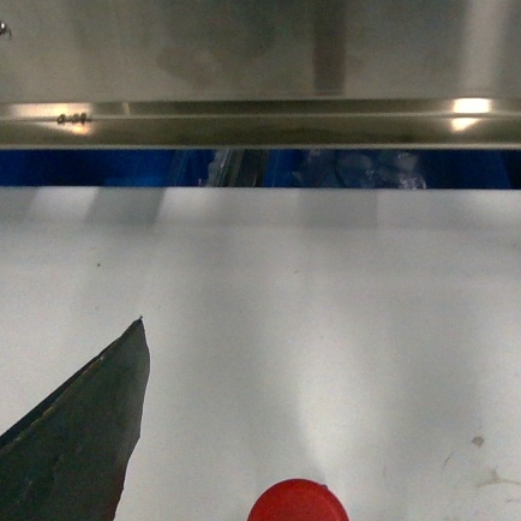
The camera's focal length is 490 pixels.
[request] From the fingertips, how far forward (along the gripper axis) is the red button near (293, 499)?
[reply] 2.8 cm
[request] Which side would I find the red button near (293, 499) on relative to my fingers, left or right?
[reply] left
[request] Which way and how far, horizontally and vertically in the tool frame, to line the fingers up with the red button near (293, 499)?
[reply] left: 1.1 cm and down: 9.8 cm
